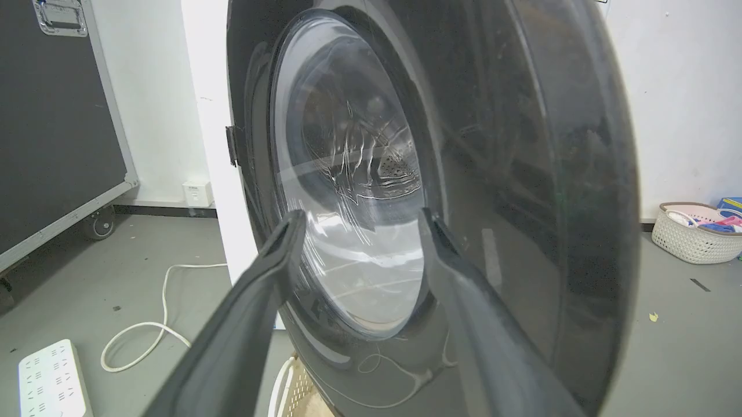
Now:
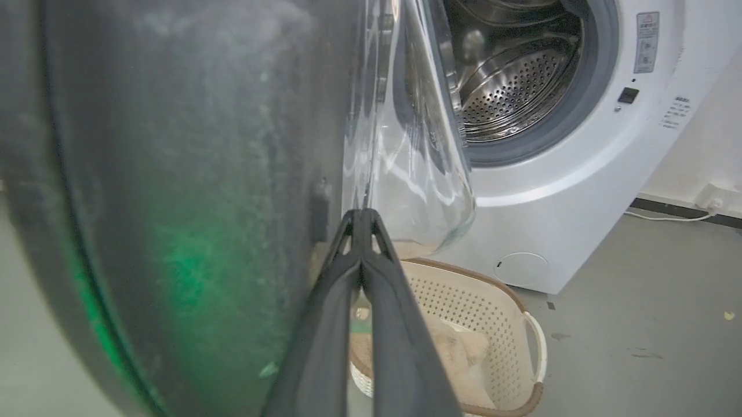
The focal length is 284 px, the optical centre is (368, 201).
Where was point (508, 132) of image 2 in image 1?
[415, 189]
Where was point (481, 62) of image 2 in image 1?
[388, 123]
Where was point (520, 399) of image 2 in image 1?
out of view
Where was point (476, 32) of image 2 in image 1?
[378, 98]
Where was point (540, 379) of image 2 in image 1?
out of view
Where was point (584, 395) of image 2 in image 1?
out of view
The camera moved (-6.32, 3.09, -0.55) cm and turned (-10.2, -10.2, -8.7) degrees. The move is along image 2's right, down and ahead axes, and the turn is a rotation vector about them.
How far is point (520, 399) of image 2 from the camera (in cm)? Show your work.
Same point in image 1: out of view, so can't triangulate
Depth ~ 38.9 cm
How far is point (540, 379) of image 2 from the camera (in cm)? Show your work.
Same point in image 1: out of view, so can't triangulate
Depth ~ 38.0 cm
